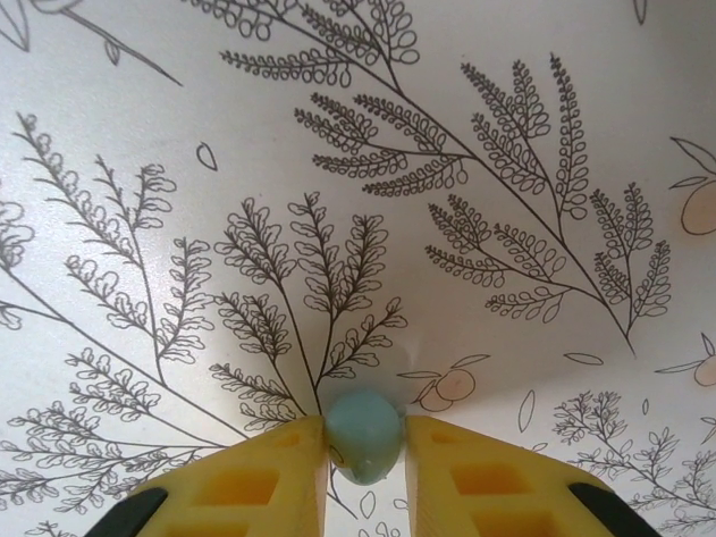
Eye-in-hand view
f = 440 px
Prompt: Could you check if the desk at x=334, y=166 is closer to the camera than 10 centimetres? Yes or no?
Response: yes

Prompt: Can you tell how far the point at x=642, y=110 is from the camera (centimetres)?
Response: approx. 7.2 centimetres

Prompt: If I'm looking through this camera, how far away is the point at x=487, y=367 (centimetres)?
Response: approx. 9.6 centimetres

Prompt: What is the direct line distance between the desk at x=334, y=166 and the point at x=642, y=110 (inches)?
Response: approx. 2.0 inches

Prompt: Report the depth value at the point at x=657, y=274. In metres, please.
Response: approx. 0.090 metres

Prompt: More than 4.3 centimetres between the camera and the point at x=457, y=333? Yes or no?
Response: yes

